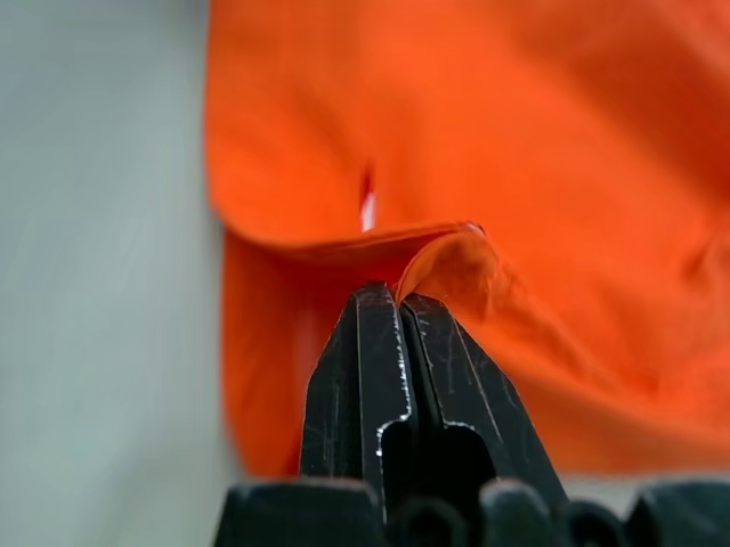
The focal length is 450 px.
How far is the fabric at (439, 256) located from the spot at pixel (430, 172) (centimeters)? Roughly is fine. 6 centimeters.
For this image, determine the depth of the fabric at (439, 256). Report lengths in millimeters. 98 millimeters.
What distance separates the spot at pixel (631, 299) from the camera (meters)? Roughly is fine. 0.15 meters.
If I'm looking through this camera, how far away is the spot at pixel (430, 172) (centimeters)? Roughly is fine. 15 centimeters.
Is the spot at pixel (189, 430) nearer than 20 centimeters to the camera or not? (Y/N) Y.
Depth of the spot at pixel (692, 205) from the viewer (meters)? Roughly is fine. 0.19 meters.
